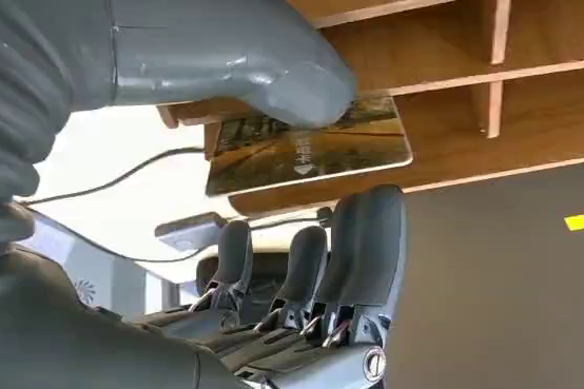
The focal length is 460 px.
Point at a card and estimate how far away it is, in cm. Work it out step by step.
Location: (319, 142)
Endpoints: (210, 157), (403, 129)
Apparent size = sqrt((403 - 210)**2 + (157 - 129)**2) = 195 px
True size ~ 5.6 cm
Distance = focal length * true size / apparent size = 460 * 5.6 / 195 = 13.2 cm
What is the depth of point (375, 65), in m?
0.147
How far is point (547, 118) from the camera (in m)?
0.168
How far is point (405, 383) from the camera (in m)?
0.286
